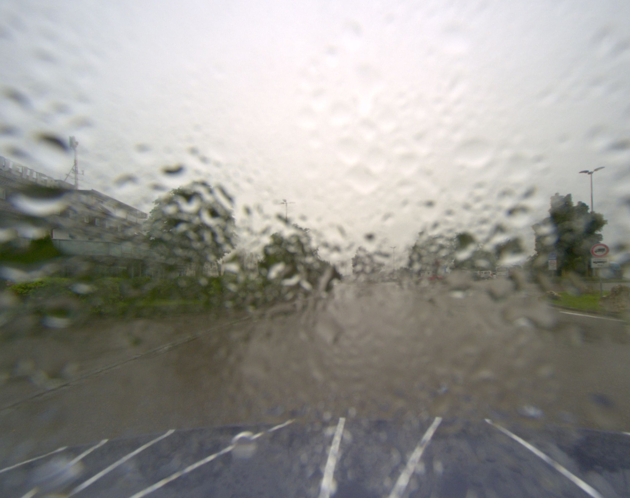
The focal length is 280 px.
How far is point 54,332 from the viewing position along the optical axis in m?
9.24

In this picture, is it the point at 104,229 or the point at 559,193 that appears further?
the point at 104,229

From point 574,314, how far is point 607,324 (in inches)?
67.8

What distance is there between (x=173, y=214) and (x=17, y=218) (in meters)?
16.3

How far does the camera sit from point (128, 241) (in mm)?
38938

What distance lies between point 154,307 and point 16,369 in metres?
5.70

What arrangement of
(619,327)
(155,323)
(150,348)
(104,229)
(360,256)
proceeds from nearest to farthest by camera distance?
1. (150,348)
2. (619,327)
3. (155,323)
4. (104,229)
5. (360,256)

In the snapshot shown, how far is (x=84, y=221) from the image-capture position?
33060mm

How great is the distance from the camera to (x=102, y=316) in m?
10.3

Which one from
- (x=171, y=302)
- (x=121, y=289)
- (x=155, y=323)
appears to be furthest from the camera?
(x=121, y=289)

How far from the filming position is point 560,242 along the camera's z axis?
73.6 feet

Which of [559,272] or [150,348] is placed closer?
[150,348]

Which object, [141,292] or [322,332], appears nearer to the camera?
[322,332]

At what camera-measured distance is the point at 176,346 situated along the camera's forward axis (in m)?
7.28

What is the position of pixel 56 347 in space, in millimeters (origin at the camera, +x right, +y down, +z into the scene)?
(-6231, 2425, 7414)

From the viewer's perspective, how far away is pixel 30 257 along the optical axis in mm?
16873

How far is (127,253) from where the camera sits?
22.4m

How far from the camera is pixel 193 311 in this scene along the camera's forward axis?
11865mm

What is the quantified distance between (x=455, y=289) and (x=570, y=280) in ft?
31.8

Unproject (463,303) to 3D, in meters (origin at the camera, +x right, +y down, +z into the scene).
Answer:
(7.09, 2.61, 12.71)

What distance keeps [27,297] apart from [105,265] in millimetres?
19932

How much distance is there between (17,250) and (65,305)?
9.16 meters

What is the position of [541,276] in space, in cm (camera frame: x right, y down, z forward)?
(2339, 275, 2692)
